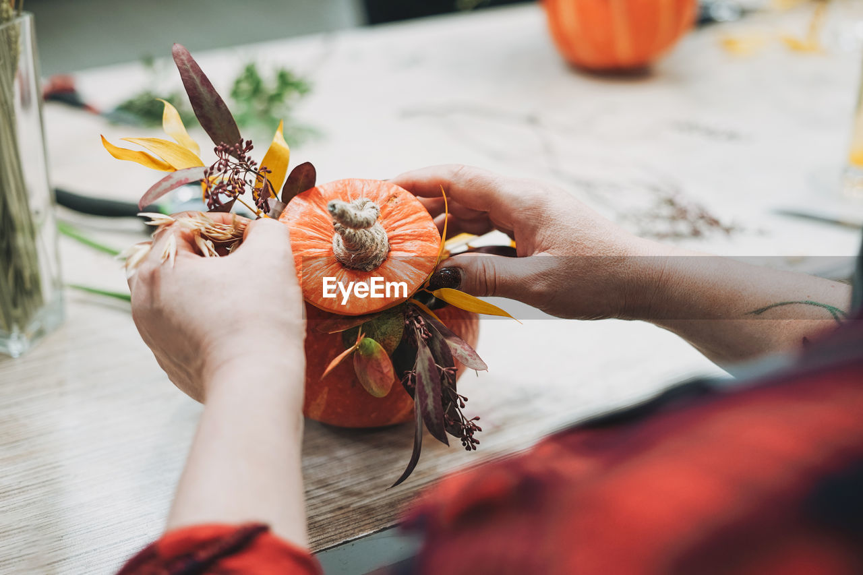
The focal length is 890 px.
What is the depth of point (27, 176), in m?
0.58
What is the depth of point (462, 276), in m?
0.50
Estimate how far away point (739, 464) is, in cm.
28.2
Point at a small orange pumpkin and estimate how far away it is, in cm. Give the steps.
Position in the image: (360, 255)
Opposite edges: (356, 426), (363, 180)
Size in pixels = √((363 - 356)² + (426 - 180)²) = 246 px
True size ≈ 13.5 cm
Distance from the camera = focal length × true size / size in pixels = 890 × 13.5 / 246 = 48.8 cm
